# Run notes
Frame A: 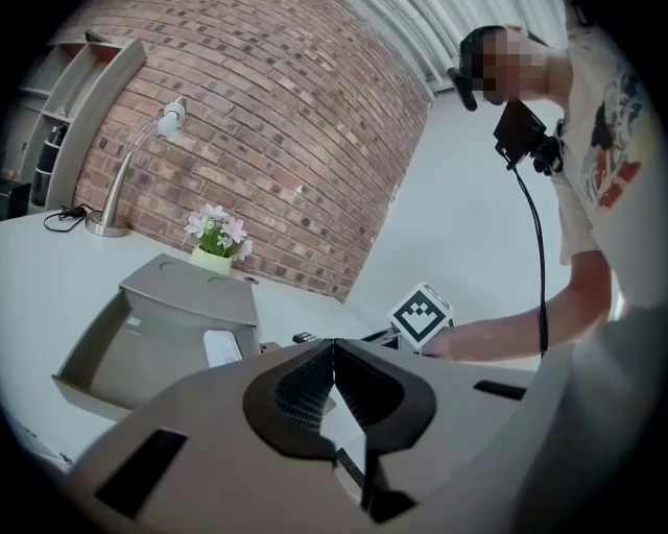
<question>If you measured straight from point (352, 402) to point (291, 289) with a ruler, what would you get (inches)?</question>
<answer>24.8</answer>
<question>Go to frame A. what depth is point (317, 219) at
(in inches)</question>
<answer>27.1</answer>
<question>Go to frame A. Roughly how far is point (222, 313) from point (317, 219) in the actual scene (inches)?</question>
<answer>21.7</answer>
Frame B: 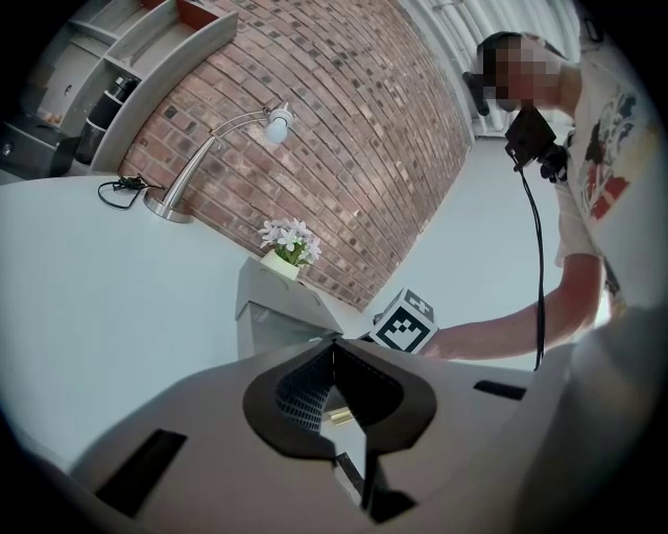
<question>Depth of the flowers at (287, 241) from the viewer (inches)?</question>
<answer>16.5</answer>
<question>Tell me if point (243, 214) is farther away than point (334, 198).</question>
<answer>no</answer>
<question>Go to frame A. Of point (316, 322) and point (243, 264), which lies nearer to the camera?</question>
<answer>point (316, 322)</answer>
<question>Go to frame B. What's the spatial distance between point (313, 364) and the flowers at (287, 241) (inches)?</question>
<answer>14.7</answer>
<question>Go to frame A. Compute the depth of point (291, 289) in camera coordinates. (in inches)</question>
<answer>26.9</answer>
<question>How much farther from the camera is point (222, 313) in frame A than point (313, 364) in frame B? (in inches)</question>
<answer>5.8</answer>
